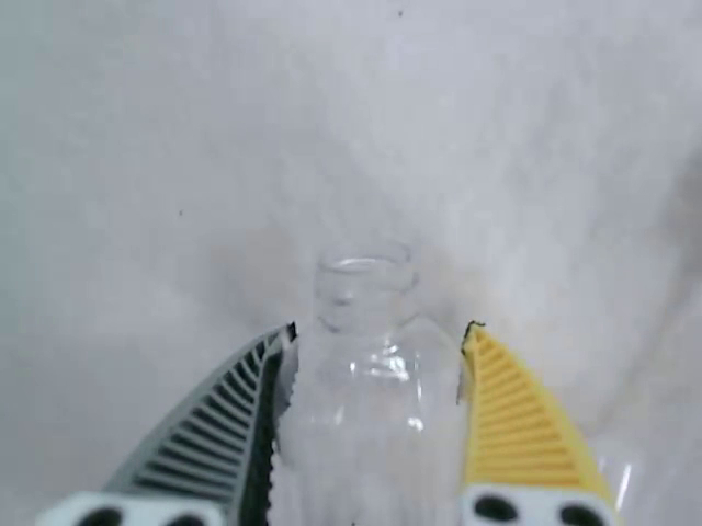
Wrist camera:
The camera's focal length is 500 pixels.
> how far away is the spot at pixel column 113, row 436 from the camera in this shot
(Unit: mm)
Approximately 142 mm
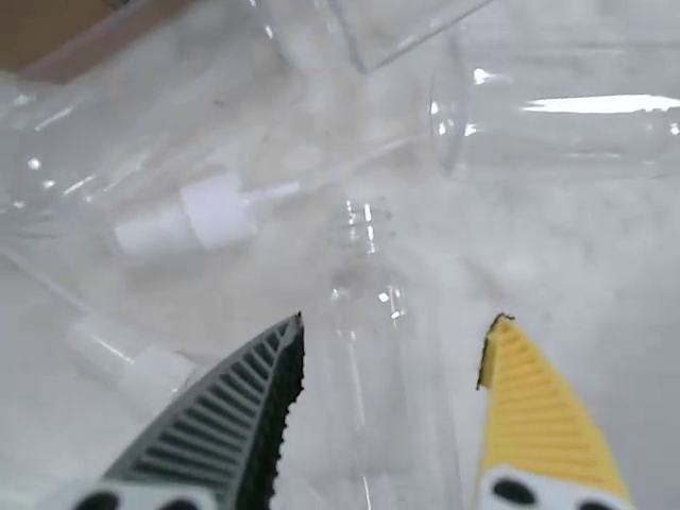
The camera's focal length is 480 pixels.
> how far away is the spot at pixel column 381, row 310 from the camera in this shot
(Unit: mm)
Approximately 162 mm
